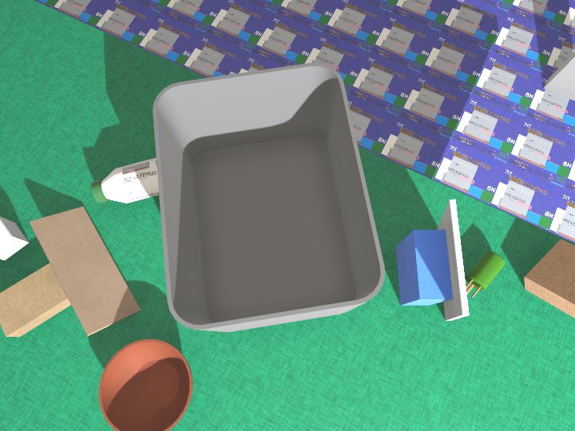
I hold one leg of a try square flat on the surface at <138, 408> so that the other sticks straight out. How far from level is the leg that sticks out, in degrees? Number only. 50
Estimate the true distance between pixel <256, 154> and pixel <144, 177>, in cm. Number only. 16.1
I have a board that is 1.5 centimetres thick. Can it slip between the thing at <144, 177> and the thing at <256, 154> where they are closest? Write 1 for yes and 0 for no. 0
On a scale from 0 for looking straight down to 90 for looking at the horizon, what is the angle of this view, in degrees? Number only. 16
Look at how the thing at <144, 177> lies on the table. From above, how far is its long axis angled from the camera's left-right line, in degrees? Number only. 16
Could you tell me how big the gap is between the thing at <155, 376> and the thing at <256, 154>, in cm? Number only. 4.2
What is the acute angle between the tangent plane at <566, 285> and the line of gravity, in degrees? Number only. 54
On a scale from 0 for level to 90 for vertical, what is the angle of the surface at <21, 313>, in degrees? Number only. 0
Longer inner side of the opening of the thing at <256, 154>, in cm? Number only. 25.8
